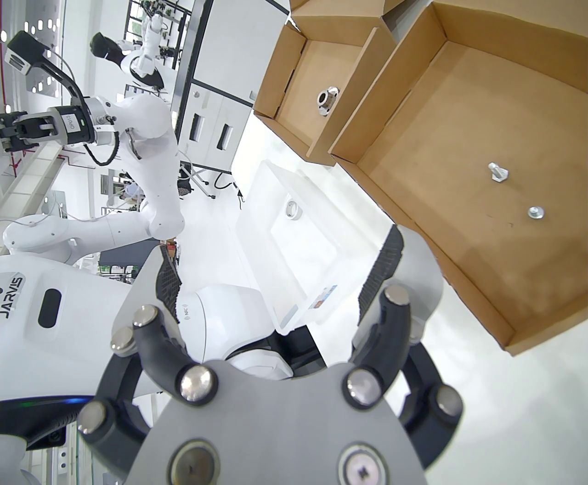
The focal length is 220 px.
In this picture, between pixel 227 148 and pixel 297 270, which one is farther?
pixel 227 148

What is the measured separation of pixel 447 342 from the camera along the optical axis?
253mm

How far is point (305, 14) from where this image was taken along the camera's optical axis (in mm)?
430

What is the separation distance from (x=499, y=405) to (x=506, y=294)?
0.119m

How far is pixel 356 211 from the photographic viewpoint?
38.1 cm

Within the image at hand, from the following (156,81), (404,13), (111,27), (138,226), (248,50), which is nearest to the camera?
(404,13)

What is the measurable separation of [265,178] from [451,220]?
34.8 cm

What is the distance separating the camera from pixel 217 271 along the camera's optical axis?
2.639 metres

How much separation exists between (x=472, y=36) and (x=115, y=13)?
6512mm

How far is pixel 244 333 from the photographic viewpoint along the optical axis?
1.660ft

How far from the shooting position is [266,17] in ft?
2.537

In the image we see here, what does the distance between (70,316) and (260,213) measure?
15.66 inches

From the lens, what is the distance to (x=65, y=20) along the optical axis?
11.842 feet

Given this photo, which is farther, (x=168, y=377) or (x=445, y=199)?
(x=445, y=199)

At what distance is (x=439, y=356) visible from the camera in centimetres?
25.8

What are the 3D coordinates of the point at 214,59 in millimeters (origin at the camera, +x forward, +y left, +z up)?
(793, 256, 661)

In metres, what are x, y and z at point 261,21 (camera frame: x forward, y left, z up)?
(0.774, 0.078, 0.800)

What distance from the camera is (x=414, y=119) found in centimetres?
30.2

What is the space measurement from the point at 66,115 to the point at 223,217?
2.372m

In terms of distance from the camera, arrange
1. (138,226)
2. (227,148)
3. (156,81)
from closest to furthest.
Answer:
(138,226) → (227,148) → (156,81)

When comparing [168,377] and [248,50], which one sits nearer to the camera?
[168,377]

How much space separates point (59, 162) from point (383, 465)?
291.59 inches

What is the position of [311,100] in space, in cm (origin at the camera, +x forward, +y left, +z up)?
(50.0, -6.6, 31.4)
